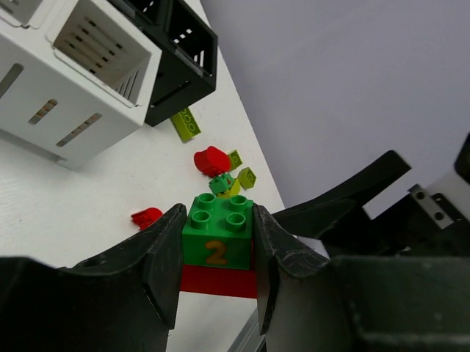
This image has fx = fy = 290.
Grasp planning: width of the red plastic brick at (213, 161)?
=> 5.9 cm
